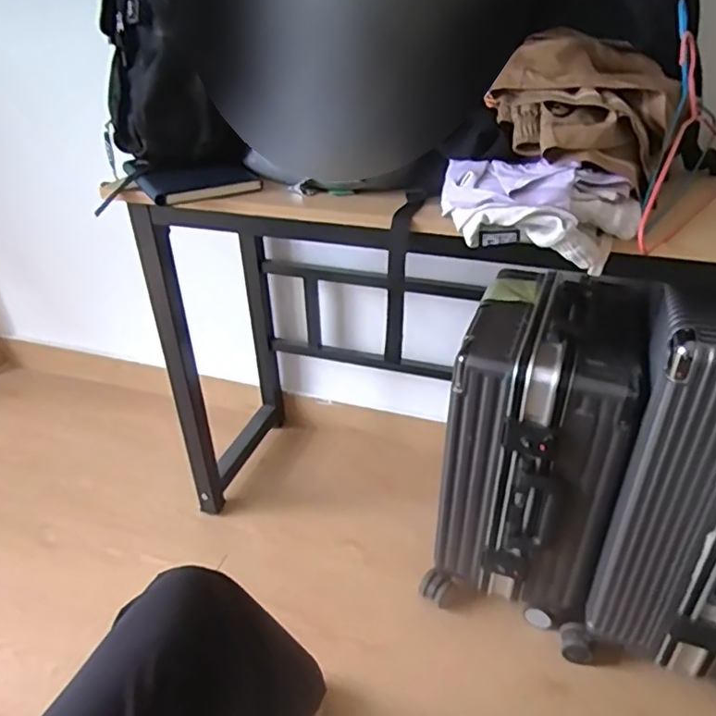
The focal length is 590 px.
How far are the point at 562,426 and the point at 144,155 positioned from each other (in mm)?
719

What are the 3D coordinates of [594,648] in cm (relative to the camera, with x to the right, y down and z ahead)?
(39.4, 48.4, 97.2)

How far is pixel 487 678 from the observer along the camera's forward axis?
969 mm

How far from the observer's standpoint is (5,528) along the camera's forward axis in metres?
1.281

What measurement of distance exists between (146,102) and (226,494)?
2.606ft

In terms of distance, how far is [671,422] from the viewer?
0.707 meters

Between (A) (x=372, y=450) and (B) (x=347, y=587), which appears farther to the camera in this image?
(A) (x=372, y=450)

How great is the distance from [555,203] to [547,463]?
0.382m

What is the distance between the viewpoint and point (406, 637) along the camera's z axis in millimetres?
1046

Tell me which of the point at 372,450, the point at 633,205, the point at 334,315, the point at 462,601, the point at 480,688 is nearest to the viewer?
the point at 633,205

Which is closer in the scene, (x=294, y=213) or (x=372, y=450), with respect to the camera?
(x=294, y=213)

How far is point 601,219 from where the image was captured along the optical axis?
65.2cm

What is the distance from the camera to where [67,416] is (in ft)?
4.919

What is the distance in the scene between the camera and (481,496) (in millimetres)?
917

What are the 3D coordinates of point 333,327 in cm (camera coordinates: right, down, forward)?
(-5.4, -6.9, 130.0)

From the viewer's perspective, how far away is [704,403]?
67.8 centimetres

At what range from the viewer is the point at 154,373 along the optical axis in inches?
62.89

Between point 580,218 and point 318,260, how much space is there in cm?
66.6

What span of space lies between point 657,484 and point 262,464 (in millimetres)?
875

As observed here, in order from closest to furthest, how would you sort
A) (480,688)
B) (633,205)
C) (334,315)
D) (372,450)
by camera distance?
(633,205) → (480,688) → (334,315) → (372,450)

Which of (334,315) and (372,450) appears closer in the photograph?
(334,315)

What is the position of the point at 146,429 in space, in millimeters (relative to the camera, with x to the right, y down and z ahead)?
(-526, 178, 1460)

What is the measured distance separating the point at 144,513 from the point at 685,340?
109.4 centimetres
